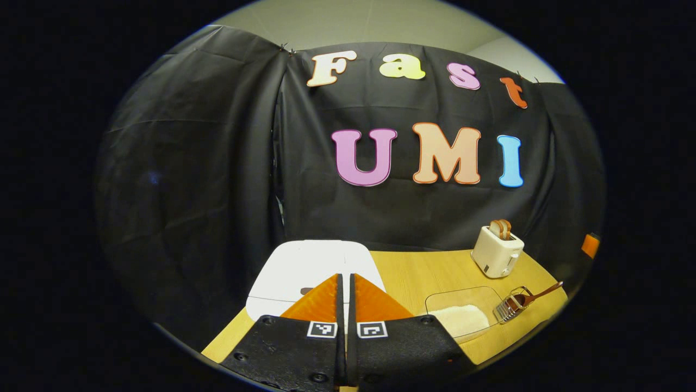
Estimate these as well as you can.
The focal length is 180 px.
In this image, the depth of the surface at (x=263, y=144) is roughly 0.668 metres.
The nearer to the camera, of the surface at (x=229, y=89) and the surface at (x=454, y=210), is the surface at (x=229, y=89).
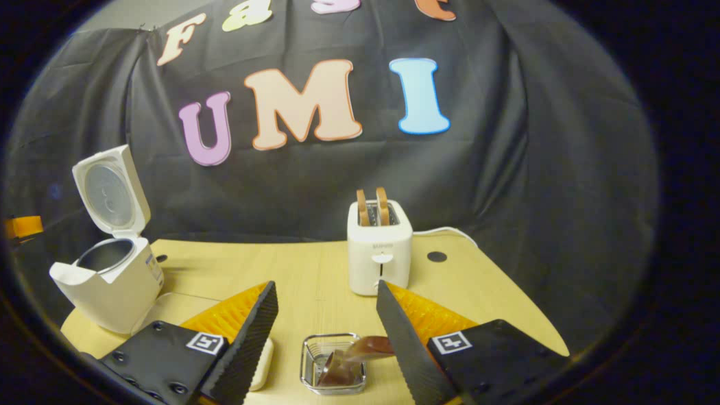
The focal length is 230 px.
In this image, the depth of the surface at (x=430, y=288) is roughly 0.422 metres.
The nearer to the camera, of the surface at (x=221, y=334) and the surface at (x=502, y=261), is the surface at (x=221, y=334).
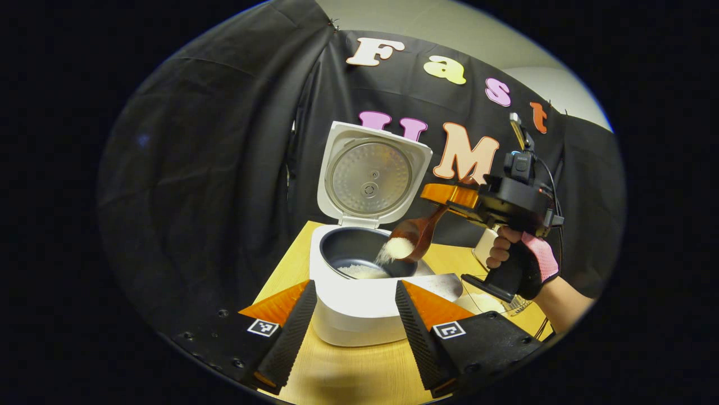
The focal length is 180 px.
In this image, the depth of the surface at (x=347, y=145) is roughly 0.323 metres.
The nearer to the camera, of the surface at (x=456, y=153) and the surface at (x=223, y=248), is the surface at (x=223, y=248).
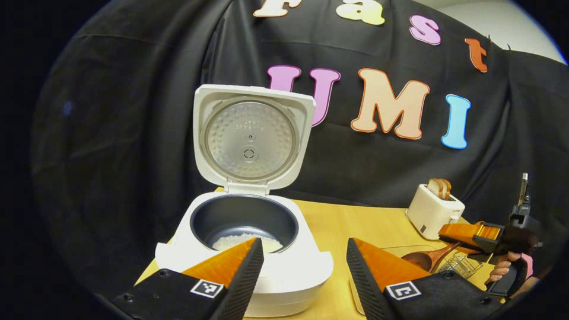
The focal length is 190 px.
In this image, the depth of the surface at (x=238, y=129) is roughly 0.346 metres.
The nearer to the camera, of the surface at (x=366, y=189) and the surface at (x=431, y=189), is the surface at (x=431, y=189).
